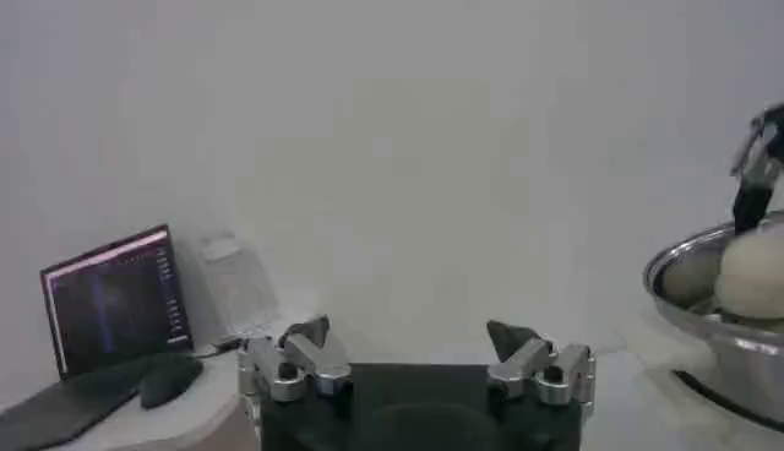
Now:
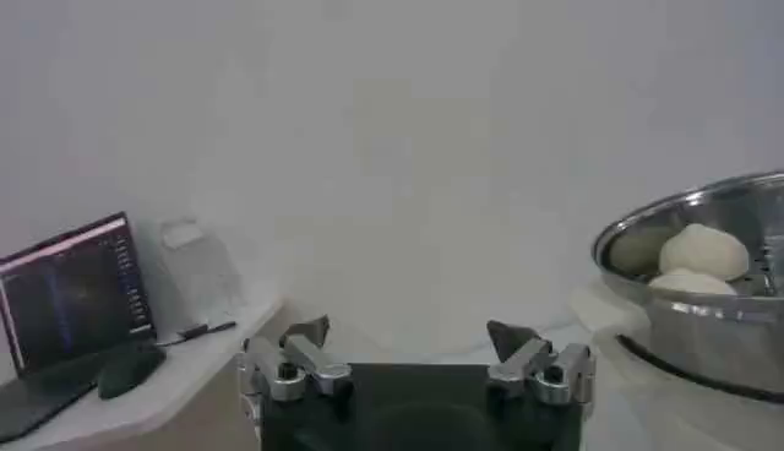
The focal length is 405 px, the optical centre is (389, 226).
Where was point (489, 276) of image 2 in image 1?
[525, 298]
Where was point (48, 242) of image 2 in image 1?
[95, 251]
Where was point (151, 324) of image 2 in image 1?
[188, 334]
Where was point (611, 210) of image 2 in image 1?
[656, 234]
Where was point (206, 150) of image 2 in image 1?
[246, 166]
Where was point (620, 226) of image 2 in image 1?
[672, 253]
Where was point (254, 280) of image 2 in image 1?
[288, 294]
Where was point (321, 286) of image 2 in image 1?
[354, 303]
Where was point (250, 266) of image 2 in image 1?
[285, 281]
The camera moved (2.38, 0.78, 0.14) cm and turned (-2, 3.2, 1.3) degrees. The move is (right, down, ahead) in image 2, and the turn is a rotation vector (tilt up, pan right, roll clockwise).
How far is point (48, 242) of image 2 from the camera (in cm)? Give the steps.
Same point in image 1: (95, 251)
Lens distortion: small
With the camera's turn undone = (95, 251) rotated by (2, -3.2, -1.3) degrees = (60, 245)
Parallax in x = 60 - 48 = 12 px
Pixels from centre = 60 - 389 = -329 px
Depth = (focal length × move right - pixels from centre × move ahead) / parallax = (405 × 2.38 - (-329) × 0.14) / 12 = (963.9 - (-46.06)) / 12 = 1009.96 / 12 = 84.2 cm
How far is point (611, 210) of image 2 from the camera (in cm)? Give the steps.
Same point in image 1: (656, 234)
Lens distortion: small
With the camera's turn undone = (656, 234) rotated by (2, -3.2, -1.3) degrees = (625, 214)
Parallax in x = 625 - 611 = 14 px
Pixels from centre = 625 - 389 = 236 px
Depth = (focal length × move right - pixels from centre × move ahead) / parallax = (405 × 2.38 - 236 × 0.14) / 14 = (963.9 - 33.04) / 14 = 930.86 / 14 = 66.5 cm
